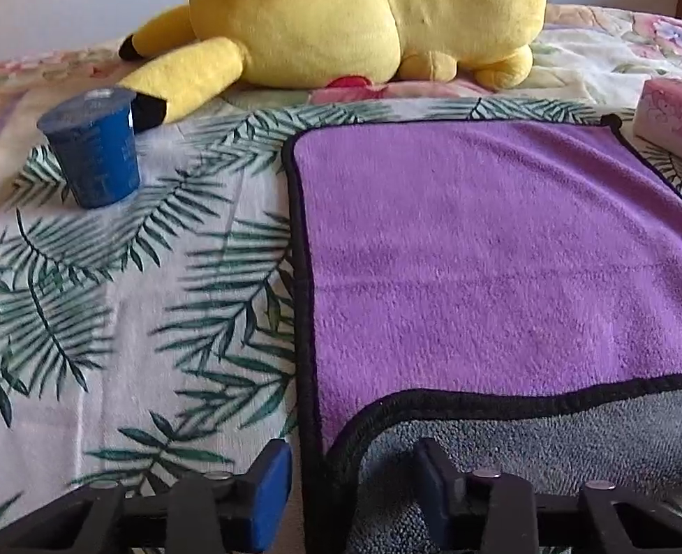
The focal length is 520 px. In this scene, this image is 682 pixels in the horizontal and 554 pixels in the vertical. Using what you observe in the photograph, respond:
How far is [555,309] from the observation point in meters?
0.233

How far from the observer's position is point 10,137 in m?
0.440

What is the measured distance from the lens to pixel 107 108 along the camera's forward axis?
294 mm

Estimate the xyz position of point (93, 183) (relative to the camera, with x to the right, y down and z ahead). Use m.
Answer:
(-0.160, -0.064, 0.307)

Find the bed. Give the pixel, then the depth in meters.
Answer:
(2,337), 0.232 meters

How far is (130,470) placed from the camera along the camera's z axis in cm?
17.7

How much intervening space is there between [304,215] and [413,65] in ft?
1.002

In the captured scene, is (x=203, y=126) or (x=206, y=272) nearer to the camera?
(x=206, y=272)

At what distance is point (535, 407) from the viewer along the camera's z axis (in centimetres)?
17.2

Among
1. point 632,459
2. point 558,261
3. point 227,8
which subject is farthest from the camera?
point 227,8

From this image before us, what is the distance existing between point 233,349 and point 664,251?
0.805 ft

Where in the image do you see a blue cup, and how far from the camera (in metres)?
[93, 148], 0.292 metres

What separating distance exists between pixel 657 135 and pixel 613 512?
418 mm

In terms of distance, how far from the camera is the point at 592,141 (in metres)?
0.374

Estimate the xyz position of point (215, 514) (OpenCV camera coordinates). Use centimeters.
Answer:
(-2.2, 4.1, 8.1)

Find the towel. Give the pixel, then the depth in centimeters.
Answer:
[525, 253], 26.4 centimeters

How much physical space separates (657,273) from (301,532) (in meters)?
0.232

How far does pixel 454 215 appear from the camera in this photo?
292 mm

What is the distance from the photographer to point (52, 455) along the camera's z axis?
0.182 meters

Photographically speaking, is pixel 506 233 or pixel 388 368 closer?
pixel 388 368
